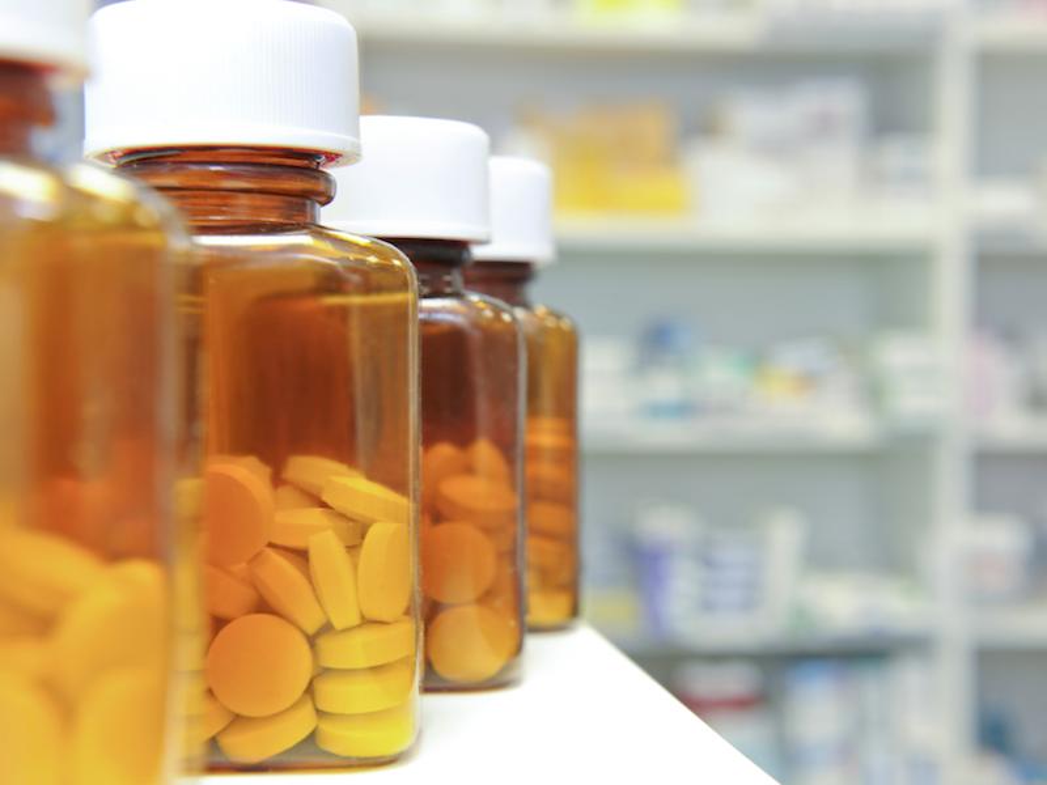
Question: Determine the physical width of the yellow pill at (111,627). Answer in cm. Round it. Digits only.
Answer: 1

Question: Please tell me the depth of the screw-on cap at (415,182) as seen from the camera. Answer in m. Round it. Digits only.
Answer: 0.30

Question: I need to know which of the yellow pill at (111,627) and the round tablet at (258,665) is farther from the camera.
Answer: round tablet

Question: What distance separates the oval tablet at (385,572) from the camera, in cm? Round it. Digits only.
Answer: 27

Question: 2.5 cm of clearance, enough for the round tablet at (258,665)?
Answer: yes

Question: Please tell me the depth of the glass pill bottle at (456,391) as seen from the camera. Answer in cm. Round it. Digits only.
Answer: 31

